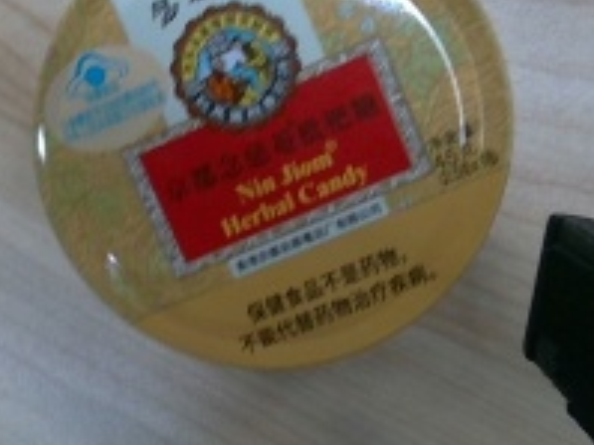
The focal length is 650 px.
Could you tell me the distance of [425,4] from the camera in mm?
95

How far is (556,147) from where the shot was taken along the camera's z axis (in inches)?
5.00

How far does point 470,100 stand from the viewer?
3.87 inches

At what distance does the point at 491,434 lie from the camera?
136 millimetres

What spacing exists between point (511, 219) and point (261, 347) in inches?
2.21

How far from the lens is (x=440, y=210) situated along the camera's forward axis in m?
0.10

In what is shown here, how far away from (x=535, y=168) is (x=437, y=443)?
5.6cm

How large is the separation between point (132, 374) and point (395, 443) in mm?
54

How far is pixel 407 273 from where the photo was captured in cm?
10.1

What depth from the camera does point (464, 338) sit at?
13.2cm

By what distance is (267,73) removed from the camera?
94mm

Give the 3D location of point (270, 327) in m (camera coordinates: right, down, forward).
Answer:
(-0.004, 0.016, 0.100)

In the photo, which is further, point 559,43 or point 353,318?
point 559,43

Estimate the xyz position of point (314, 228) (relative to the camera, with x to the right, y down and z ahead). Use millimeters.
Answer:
(2, 1, 98)

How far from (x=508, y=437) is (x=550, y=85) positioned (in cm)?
6.8

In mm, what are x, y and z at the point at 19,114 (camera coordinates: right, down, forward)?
(-52, -20, 114)

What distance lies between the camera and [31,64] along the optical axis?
0.369 ft

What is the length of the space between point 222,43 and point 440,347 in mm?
74

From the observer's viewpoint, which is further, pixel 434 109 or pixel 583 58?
pixel 583 58

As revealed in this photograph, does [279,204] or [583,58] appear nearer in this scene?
[279,204]
